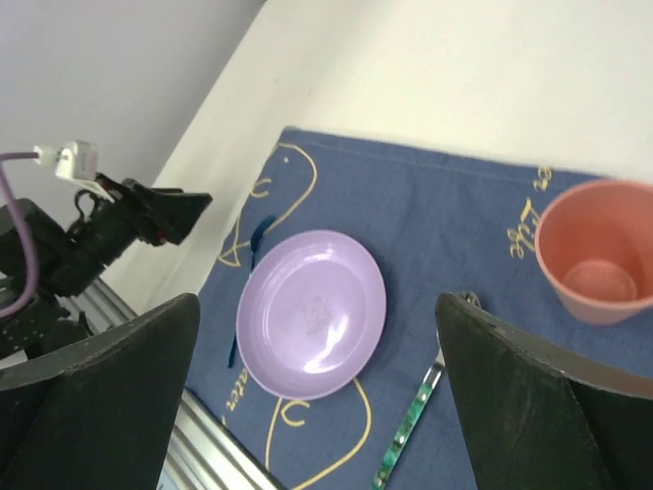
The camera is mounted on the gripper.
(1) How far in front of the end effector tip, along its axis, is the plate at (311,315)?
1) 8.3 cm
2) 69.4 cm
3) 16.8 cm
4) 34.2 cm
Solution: 3)
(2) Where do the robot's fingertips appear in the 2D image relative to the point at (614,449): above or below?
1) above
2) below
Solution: 1)
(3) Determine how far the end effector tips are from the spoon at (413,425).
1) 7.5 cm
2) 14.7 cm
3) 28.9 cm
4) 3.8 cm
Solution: 3)
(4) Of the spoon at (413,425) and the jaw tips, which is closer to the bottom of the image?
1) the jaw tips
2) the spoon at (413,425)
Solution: 2)
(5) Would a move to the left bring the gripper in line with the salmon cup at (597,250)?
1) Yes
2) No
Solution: 2)
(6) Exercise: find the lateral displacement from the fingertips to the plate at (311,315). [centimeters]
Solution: Left: 1.4 cm.
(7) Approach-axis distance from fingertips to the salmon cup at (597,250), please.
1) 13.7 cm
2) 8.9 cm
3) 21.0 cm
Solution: 1)
